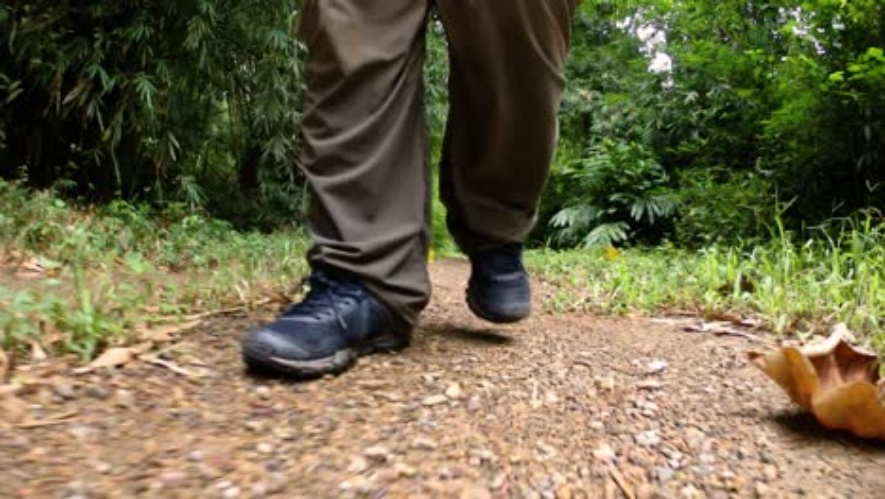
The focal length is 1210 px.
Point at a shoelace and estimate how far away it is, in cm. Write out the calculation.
Position in the image: (324, 297)
Opposite edges: (284, 314), (356, 288)
Apparent size = √((356 - 284)² + (314 - 288)²) = 77 px
Physical size ≈ 10.6 cm
Depth = focal length × physical size / apparent size = 1210 × 10.6 / 77 = 166.6 cm
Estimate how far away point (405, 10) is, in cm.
173.3
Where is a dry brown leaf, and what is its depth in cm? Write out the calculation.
Position in the image: (110, 360)
Opposite edges: (74, 371), (137, 350)
Apparent size = √((137 - 74)² + (371 - 350)²) = 66 px
Physical size ≈ 8.6 cm
Depth = focal length × physical size / apparent size = 1210 × 8.6 / 66 = 157.7 cm
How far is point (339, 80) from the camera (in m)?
1.688
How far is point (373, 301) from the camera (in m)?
1.706
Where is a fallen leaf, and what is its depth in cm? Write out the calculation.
Position in the image: (721, 329)
Opposite edges: (683, 327), (761, 339)
Apparent size = √((761 - 683)² + (339 - 327)²) = 79 px
Physical size ≈ 13.7 cm
Depth = focal length × physical size / apparent size = 1210 × 13.7 / 79 = 209.8 cm
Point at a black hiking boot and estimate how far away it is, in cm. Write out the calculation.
Position in the image: (324, 331)
Opposite edges: (242, 356), (386, 312)
Apparent size = √((386 - 242)² + (356 - 312)²) = 151 px
Physical size ≈ 20.2 cm
Depth = focal length × physical size / apparent size = 1210 × 20.2 / 151 = 161.9 cm
